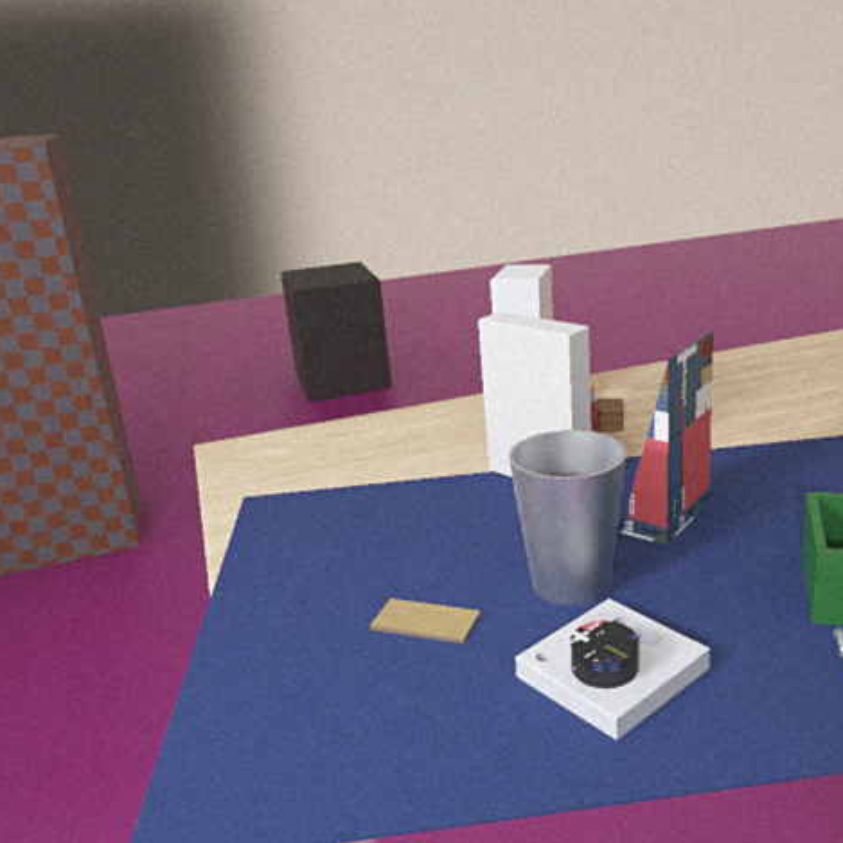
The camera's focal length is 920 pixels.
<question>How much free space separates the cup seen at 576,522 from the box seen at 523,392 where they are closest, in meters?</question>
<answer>around 0.10 m</answer>
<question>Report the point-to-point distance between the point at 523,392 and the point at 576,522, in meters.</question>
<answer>around 0.21 m</answer>
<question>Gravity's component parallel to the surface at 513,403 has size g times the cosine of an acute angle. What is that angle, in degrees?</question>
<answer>around 0 deg</answer>
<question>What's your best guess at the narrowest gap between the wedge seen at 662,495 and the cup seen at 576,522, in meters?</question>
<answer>around 0.05 m</answer>
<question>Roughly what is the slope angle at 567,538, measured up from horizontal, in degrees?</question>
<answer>around 83 deg</answer>
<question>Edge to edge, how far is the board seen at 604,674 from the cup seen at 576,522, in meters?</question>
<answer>around 0.02 m</answer>
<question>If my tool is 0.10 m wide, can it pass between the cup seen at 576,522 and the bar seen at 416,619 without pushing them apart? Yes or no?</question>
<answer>no</answer>
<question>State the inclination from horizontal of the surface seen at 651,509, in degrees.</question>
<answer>around 90 deg</answer>
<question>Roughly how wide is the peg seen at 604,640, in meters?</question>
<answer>around 0.04 m</answer>
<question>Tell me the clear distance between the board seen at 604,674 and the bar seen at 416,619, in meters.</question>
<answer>around 0.05 m</answer>
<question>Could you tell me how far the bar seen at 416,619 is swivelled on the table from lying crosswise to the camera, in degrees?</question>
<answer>around 23 deg</answer>
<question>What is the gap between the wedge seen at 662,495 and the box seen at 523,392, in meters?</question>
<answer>around 0.07 m</answer>
